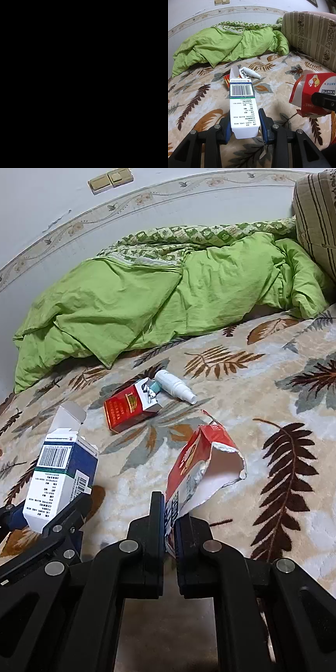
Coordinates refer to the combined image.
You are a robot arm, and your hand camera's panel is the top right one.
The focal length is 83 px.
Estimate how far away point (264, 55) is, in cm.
61.8
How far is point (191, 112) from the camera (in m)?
0.22
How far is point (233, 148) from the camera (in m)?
0.13
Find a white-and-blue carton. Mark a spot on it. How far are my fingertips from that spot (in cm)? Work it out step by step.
Where the fingertips would meet: at (246, 110), depth ≈ 13.1 cm
White-and-blue carton: at (242, 102), depth ≈ 10.3 cm
Ahead = object depth − fingertip depth = 10.3 − 13.1 = -2.8 cm
Right of the fingertips ≈ -0.5 cm
Down from the fingertips ≈ -1.9 cm
Total distance = √(ahead² + right² + down²) = √((-2.8)² + (-0.5)² + (-1.9)²) = 3.4 cm
